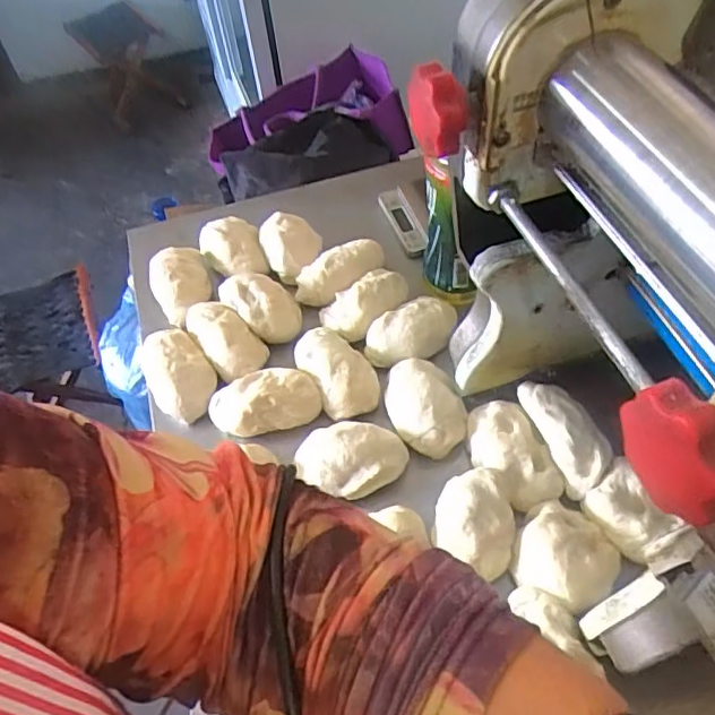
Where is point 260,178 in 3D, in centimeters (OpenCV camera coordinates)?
(-12.8, -23.7, 83.9)

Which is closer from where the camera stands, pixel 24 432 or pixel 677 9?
pixel 24 432

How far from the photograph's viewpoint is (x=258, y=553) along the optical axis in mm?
225

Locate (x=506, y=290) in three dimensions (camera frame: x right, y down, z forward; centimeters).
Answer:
(10.8, -4.9, 46.1)

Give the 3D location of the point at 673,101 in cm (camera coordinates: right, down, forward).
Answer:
(18.0, -14.6, 36.2)

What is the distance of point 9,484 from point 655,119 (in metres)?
0.371

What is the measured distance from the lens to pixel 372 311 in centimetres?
61.5

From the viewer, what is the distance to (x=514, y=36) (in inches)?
11.88

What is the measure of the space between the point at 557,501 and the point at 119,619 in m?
0.379

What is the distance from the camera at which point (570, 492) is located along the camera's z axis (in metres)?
0.511

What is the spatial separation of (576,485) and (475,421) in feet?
0.313

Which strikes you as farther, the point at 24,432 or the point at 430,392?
the point at 430,392

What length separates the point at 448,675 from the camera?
187mm

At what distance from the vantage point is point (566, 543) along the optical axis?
1.515 feet

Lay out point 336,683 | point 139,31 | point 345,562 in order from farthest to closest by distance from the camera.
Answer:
point 139,31 → point 345,562 → point 336,683

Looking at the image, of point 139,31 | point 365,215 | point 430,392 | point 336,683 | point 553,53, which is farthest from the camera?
point 139,31

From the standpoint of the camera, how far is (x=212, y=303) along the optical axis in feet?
2.083

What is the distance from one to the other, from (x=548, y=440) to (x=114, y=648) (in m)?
0.396

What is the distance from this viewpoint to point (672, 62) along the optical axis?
1.120 ft

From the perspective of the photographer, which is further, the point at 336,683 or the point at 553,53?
the point at 553,53

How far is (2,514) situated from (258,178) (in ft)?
2.333

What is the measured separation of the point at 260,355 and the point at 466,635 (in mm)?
434

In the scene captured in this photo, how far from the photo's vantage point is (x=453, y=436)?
542 millimetres
